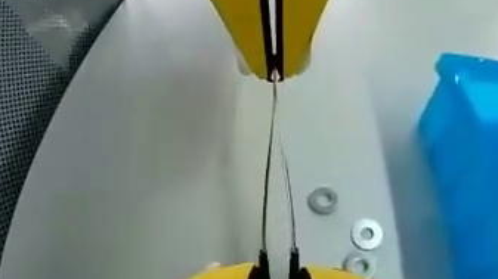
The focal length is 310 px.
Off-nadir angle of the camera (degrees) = 36
